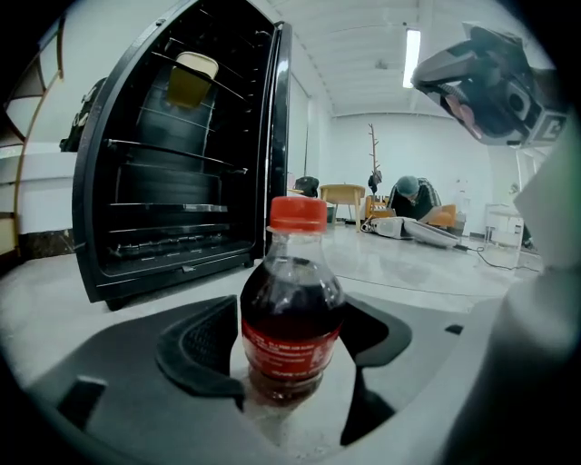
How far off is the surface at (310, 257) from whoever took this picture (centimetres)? 10.0 centimetres
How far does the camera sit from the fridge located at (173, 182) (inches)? 12.3 inches
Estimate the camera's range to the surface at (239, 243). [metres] 0.351 metres
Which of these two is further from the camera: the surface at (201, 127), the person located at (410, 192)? the person located at (410, 192)
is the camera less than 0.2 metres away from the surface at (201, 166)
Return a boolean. false
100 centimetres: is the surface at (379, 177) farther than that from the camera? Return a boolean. true
